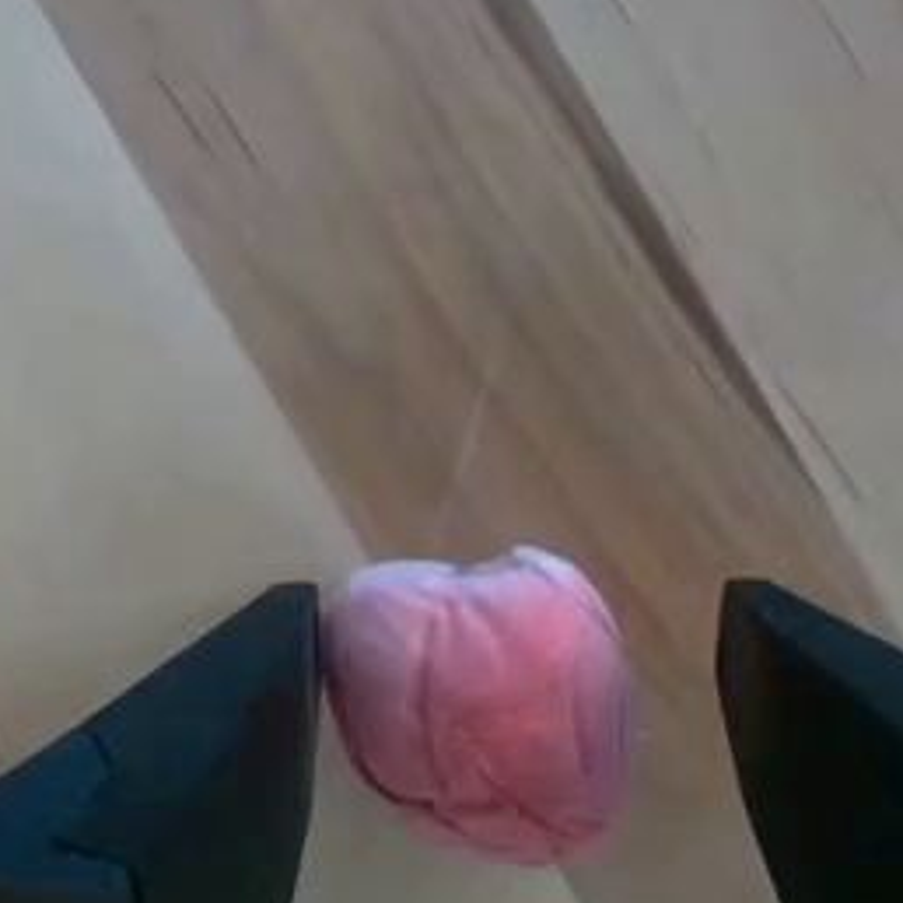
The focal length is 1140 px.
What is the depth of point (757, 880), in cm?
12.1
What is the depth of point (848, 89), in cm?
11.5
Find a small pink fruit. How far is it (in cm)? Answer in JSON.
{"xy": [488, 701], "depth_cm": 10.8}
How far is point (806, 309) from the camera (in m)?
0.117
